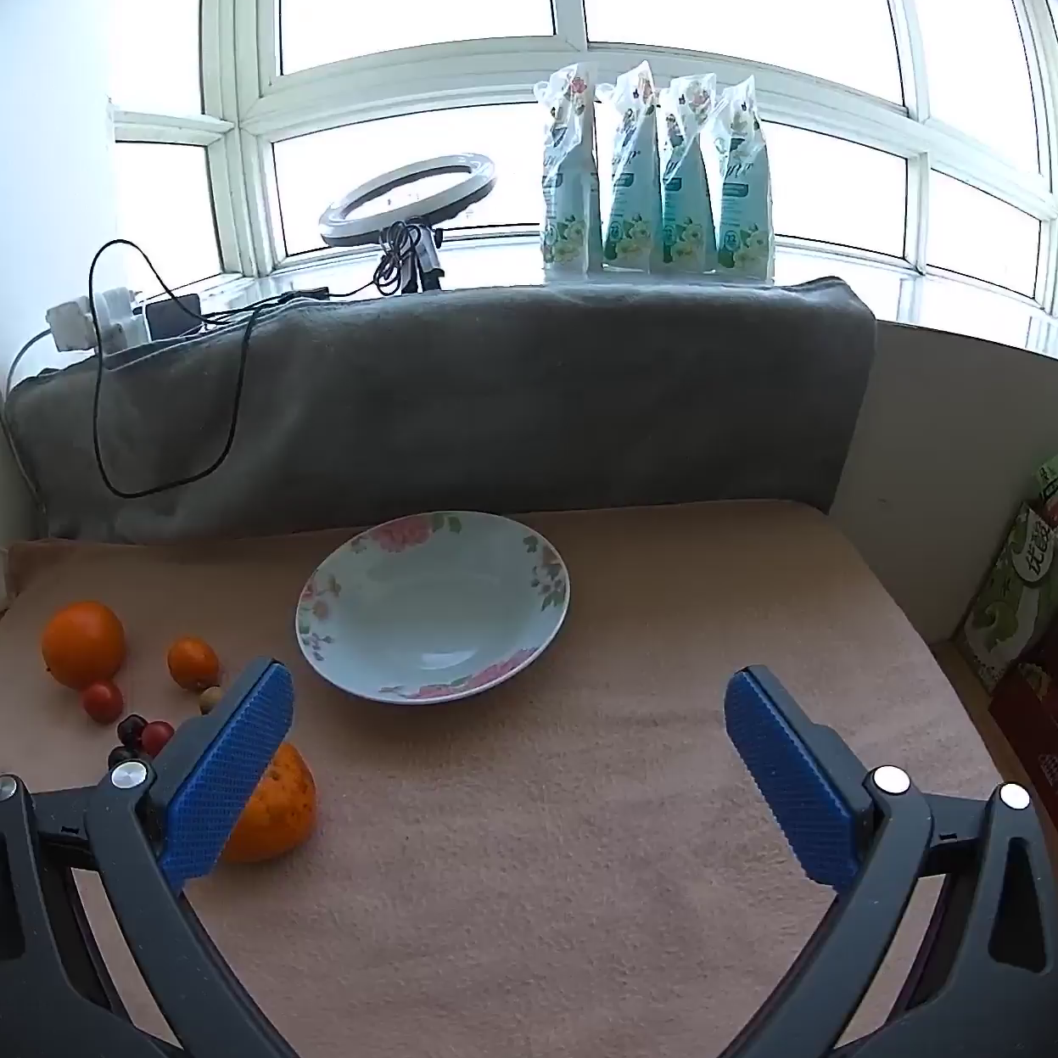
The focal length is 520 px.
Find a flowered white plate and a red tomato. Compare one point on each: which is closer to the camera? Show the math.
Flowered white plate: pixel (428, 607), depth ≈ 35.7 cm
Red tomato: pixel (103, 702), depth ≈ 27.0 cm
Depths: 27.0 < 35.7
Closer: red tomato
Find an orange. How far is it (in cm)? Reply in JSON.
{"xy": [273, 825], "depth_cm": 19.1}
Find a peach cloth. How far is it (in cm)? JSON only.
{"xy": [546, 875], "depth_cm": 20.0}
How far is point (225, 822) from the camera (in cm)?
7.1
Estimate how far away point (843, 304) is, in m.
0.324
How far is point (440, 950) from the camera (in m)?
0.169
